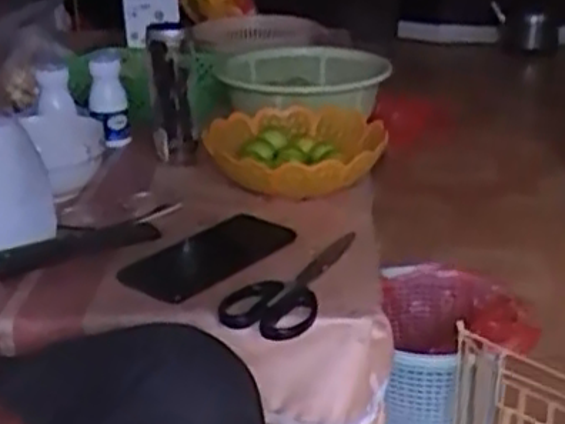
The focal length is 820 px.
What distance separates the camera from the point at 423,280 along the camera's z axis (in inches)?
46.02

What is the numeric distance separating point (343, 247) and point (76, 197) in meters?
0.29

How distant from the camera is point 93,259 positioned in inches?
28.82

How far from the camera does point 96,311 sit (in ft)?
2.19

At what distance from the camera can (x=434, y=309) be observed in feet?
3.89

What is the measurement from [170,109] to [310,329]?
1.377ft

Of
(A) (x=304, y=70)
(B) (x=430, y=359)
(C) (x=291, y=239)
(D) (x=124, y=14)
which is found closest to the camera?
(C) (x=291, y=239)

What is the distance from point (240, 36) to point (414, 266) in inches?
19.64

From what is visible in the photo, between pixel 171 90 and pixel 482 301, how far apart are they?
0.50 meters

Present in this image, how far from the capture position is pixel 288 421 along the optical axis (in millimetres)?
674

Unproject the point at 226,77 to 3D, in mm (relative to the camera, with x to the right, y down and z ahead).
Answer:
(-74, -178, 1089)

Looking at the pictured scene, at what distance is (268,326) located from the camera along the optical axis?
0.62 metres

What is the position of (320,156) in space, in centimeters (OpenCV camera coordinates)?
(4.1, -6.0, 88.7)

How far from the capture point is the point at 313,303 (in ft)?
2.16

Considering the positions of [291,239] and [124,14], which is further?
[124,14]

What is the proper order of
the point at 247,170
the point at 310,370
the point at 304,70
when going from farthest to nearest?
1. the point at 304,70
2. the point at 247,170
3. the point at 310,370

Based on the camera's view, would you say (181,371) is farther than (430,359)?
No

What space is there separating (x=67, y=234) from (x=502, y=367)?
483mm

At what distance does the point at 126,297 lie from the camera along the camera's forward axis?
2.224 feet

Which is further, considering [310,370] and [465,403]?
[465,403]

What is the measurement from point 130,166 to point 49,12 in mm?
1585

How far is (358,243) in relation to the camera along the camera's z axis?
0.76 m

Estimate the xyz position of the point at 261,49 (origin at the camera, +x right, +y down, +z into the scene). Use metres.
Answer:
(-0.032, -0.256, 1.293)
